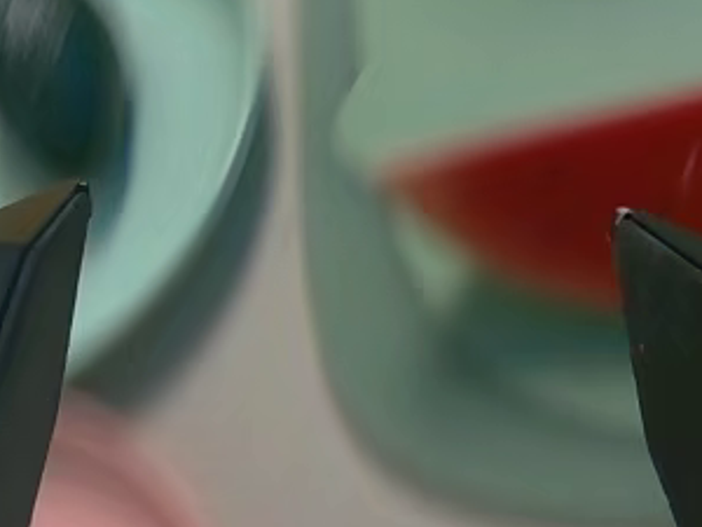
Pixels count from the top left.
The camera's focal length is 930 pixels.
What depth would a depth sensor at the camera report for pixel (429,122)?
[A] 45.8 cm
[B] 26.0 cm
[B]

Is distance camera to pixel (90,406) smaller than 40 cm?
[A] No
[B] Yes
[B]

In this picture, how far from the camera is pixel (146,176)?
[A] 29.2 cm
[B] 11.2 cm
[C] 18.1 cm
[A]

